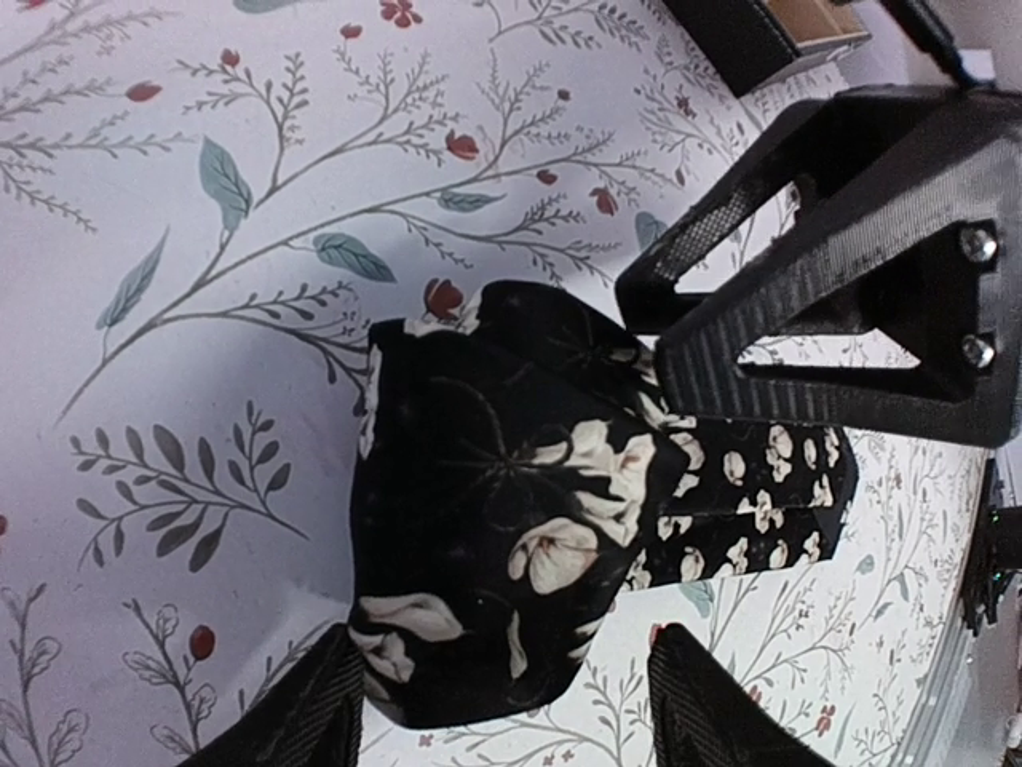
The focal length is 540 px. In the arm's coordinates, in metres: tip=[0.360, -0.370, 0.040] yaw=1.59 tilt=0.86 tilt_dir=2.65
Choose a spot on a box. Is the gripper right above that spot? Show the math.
Box: at (757, 40)
Going straight down, the gripper lands at: (508, 651)
Offset right in the picture ≈ 0.152 m
Offset up in the picture ≈ 0.262 m
Picture right, in the arm's axes = (cos(yaw), sin(yaw)) = (cos(1.59), sin(1.59)) = (-0.019, 1.000)
Picture up, in the arm's axes = (-sin(yaw), cos(yaw)) = (-1.000, -0.019)
Move = offset right × picture right + offset up × picture up = 0.152 × (-0.019, 1.000) + 0.262 × (-1.000, -0.019) = (-0.265, 0.147) m
Target = tip + move = (0.360, -0.370) + (-0.265, 0.147) = (0.095, -0.223) m
Distance to move = √((-0.265)² + 0.147²) = 0.303 m
Lined up (within 0.02 m)? 0.303 ≥ 0.02, so no
